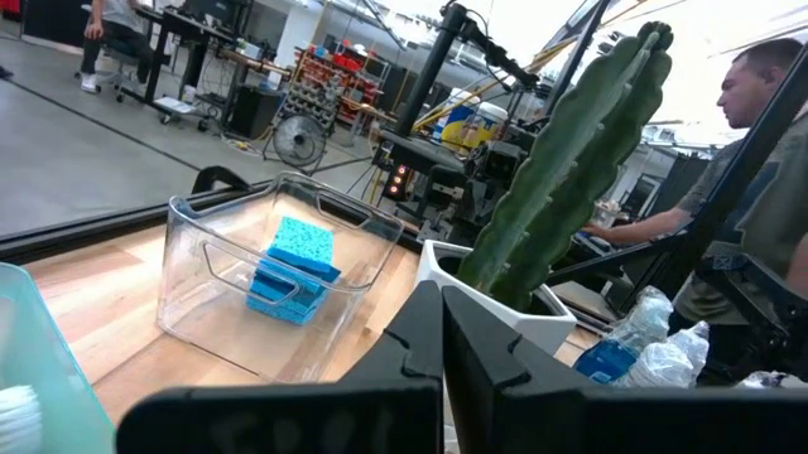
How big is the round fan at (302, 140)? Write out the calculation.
Actual size ≈ 39.0 cm
Endpoints: (273, 140), (325, 140)
Apparent size = 325 - 273 = 52 px
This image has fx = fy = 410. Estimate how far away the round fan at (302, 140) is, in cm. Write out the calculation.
Depth = focal length * actual size / apparent size = 410 * 39.0 / 52 = 307.5 cm
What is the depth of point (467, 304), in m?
0.091
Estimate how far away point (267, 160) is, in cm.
307.1
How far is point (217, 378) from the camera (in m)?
0.314
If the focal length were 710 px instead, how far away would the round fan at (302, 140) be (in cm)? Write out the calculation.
Depth = focal length * actual size / apparent size = 710 * 39.0 / 52 = 532.5 cm
